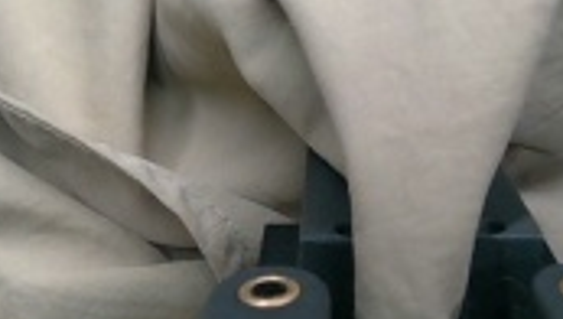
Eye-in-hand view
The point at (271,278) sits 8 centimeters from the camera.
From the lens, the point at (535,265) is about 8 centimeters away.
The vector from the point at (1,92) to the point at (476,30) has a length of 8 centimeters.
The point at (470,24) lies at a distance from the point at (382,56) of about 1 centimeter.
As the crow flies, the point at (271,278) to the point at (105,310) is 5 centimeters.
